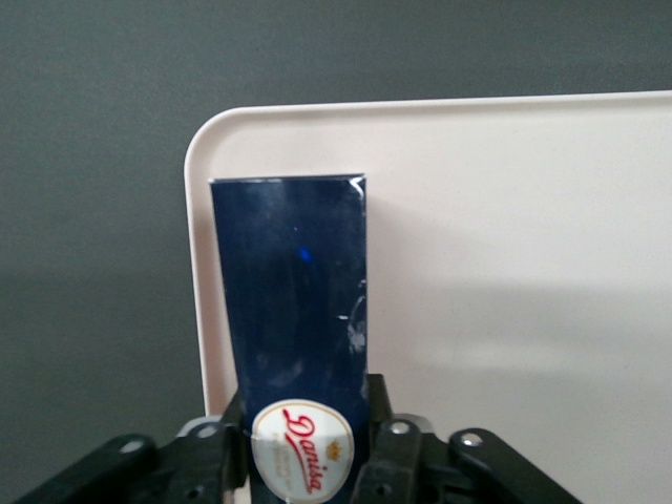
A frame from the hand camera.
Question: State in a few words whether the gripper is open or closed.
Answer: Closed around an object

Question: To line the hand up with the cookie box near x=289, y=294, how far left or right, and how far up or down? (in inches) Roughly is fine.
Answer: left by 0 and up by 2

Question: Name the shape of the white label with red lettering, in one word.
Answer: Round

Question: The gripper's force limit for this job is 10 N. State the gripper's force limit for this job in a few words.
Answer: 10 N

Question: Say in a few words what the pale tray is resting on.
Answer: A dark grey surface

